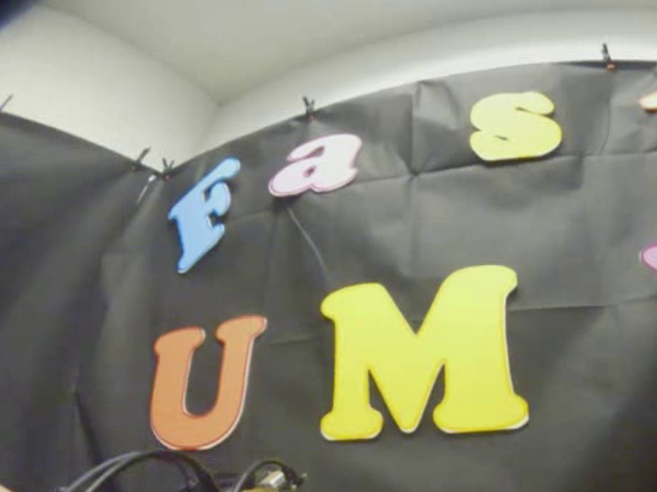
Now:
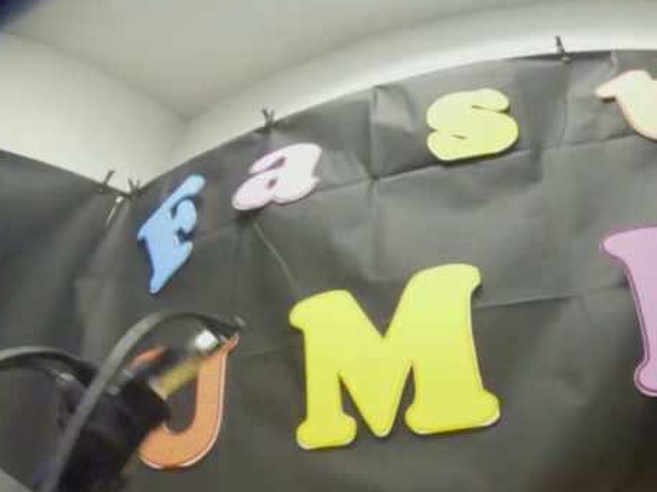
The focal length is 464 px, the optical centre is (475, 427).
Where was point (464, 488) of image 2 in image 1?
[486, 489]
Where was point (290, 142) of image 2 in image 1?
[330, 131]
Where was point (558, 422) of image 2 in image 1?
[585, 429]
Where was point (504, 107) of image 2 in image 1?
[548, 111]
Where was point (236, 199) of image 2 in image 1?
[272, 185]
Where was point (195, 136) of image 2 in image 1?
[232, 119]
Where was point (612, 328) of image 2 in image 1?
[646, 340]
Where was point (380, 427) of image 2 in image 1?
[407, 424]
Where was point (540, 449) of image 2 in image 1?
[566, 456]
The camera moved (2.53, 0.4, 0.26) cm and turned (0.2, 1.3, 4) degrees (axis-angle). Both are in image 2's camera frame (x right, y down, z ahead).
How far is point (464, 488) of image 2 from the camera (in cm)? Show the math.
Match in image 1: (486, 489)
Lens distortion: too large to triangulate
Depth by eye ≈ 68.1 cm
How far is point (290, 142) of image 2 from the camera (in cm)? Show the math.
Match in image 1: (330, 131)
Lens distortion: too large to triangulate
Depth by eye ≈ 95.8 cm
